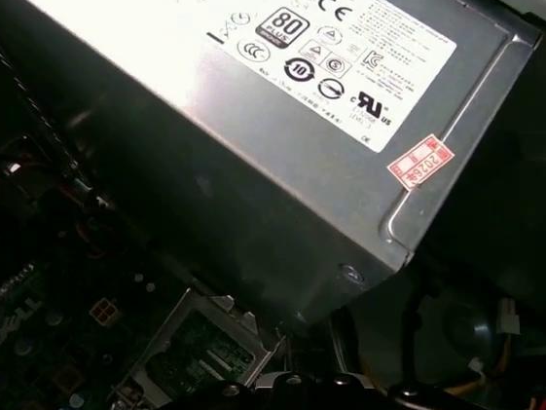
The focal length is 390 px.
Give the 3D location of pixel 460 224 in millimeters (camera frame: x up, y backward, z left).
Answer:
(-10, -197, -98)

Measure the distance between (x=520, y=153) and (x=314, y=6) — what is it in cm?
10.4

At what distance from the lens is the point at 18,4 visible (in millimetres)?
90

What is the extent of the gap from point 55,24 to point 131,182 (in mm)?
77

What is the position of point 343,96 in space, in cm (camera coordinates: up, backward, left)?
(2.3, -8.3, -1.5)

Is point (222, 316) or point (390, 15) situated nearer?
point (390, 15)

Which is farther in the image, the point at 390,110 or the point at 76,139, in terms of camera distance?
the point at 76,139

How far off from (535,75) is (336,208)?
0.320ft

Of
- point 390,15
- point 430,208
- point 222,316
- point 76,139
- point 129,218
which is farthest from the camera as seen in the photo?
point 129,218

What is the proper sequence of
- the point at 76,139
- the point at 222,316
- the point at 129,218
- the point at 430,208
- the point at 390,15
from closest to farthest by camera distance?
the point at 430,208
the point at 390,15
the point at 76,139
the point at 222,316
the point at 129,218

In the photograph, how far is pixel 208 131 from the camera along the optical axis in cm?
7.6

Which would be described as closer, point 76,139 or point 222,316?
point 76,139

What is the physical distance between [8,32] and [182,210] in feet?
0.23

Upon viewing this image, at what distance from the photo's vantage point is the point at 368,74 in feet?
0.28

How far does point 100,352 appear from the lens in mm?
185

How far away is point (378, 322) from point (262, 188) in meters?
0.17

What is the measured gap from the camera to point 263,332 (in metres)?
0.20

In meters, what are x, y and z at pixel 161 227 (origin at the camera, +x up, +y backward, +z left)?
(-0.011, -0.187, 0.054)

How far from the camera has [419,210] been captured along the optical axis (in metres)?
0.07

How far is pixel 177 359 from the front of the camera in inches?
7.38

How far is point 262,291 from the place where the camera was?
150mm

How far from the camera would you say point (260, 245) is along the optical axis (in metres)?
0.11
